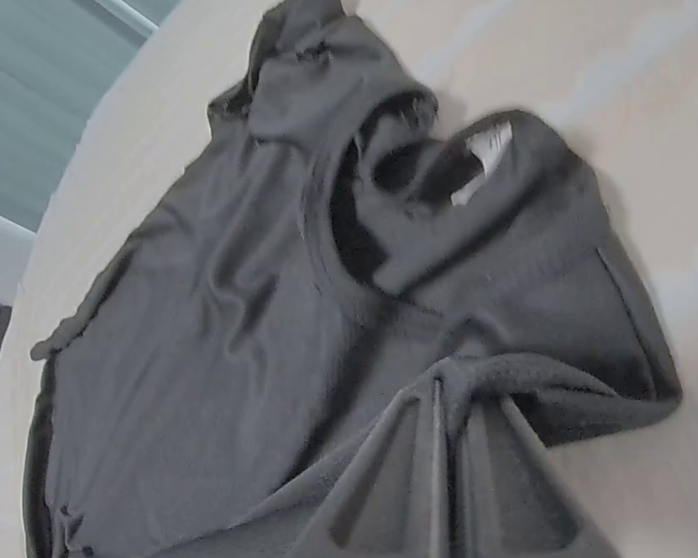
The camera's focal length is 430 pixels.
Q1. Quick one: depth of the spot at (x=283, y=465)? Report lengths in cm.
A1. 16.9

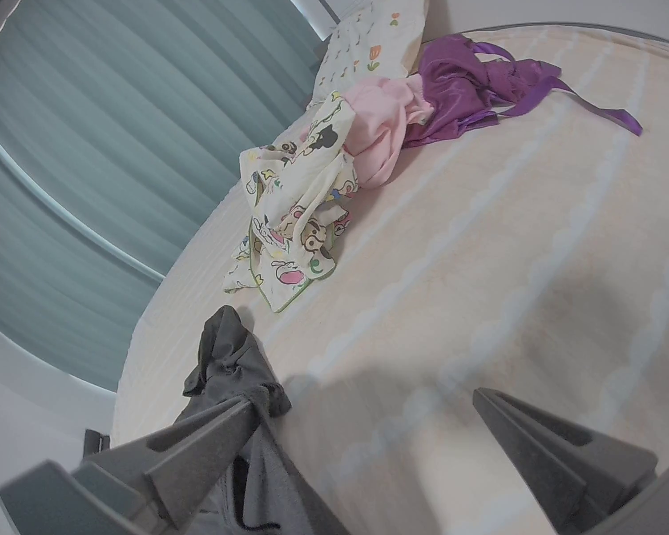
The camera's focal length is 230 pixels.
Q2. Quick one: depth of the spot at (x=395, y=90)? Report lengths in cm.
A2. 23.9

